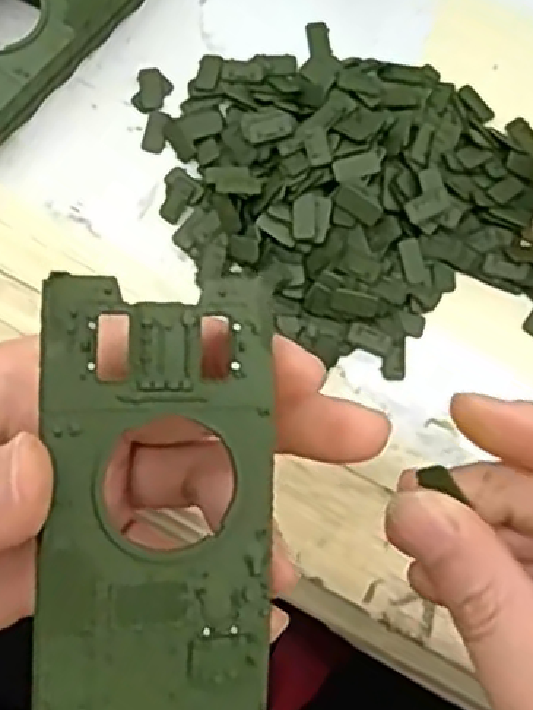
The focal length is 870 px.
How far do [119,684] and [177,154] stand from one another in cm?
16.6

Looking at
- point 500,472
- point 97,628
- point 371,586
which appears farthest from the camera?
point 371,586

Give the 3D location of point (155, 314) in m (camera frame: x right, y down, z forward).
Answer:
(-0.022, -0.008, 0.170)

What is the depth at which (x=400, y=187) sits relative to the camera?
26.6cm

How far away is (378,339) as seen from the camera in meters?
0.270

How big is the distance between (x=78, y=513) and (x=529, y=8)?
0.229 m

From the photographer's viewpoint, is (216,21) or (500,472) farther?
(216,21)

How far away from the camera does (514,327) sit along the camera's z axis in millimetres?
276

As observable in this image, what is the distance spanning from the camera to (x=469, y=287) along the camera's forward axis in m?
0.278

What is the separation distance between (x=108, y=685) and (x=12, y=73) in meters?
0.181

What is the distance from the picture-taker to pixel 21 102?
267 millimetres

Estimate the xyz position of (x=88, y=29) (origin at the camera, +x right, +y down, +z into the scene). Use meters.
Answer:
(-0.057, -0.104, 0.271)

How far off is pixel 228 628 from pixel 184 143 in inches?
6.25

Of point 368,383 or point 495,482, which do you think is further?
point 368,383

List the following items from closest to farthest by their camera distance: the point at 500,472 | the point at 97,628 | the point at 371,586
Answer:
the point at 97,628, the point at 500,472, the point at 371,586

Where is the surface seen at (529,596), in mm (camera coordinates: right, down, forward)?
(53, 48, 181)

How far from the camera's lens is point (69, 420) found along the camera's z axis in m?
0.166

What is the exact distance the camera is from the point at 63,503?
167 millimetres

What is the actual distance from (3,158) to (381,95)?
124mm

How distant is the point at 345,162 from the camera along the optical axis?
26.1cm

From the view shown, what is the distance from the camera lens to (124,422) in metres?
0.170

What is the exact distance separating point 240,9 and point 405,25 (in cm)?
5.6

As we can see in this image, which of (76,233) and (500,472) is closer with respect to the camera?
(500,472)
